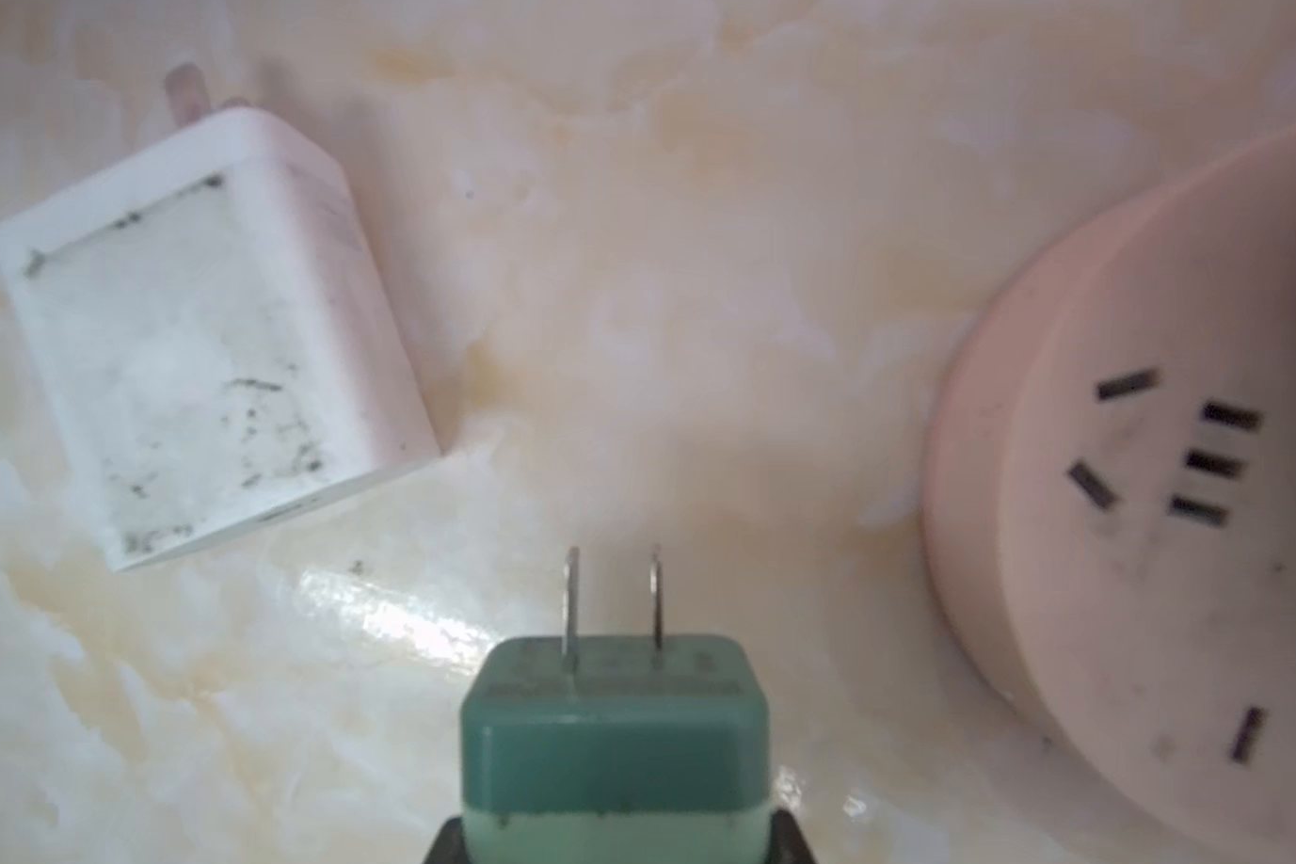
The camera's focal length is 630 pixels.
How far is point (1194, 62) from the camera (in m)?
0.108
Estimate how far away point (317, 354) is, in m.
0.098
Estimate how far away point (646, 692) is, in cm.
7.8
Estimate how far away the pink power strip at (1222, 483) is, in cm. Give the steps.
Actual size ≈ 9.1 cm
Edge pixels: (1222, 161), (1222, 849)
Size in the image = 849 - 161 = 688 px
Distance from the camera = focal length * actual size / size in the image = 630 * 9.1 / 688 = 8.3 cm
